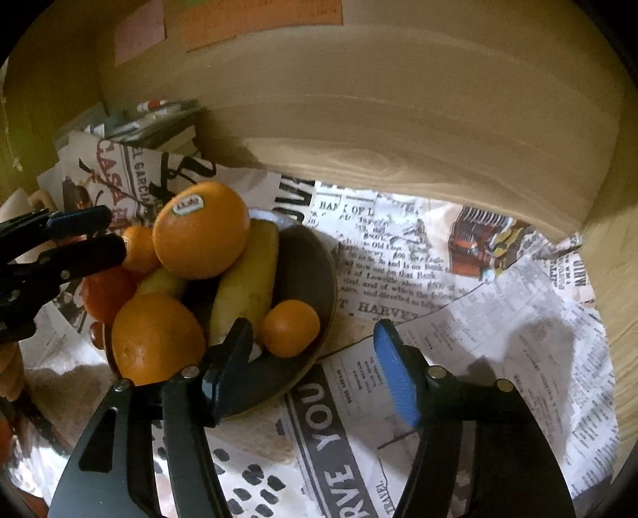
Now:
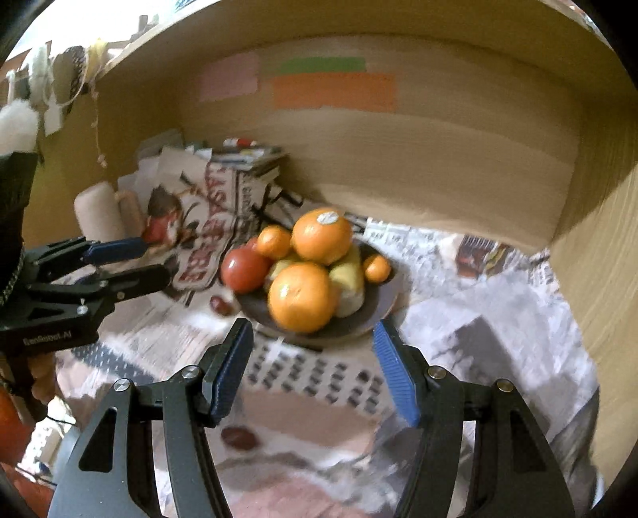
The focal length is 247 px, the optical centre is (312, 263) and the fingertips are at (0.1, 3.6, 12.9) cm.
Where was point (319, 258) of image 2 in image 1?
[184, 270]
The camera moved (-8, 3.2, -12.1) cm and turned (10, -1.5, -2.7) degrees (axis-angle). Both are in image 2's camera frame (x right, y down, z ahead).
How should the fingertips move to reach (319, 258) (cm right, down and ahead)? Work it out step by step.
Same point in image 1: (184, 270)
Lens distortion: large, but it has little effect on this depth
Without the rotation = (184, 270) rotated by (-10, 1.5, 2.7) degrees = (189, 307)
Shift in x = 189 - 319 = -130 px
Pixels from centre = 189 - 312 = -123 px
Depth = (focal length * move right - pixels from centre * move ahead) / shift = (247 * (-8) - (-123) * (-12.1)) / (-130) = (-1976 - 1488.3) / (-130) = -3464.3 / (-130) = 26.6 cm
Right of the camera: about 0.9 cm
Down from the camera: about -0.6 cm
From the fingertips = (right, down, depth) - fingertips = (0.9, -0.6, 26.6) - (0.1, 3.6, 12.9) = (0.8, -4.2, 13.7) cm
Would the fingertips close on that exact spot? no
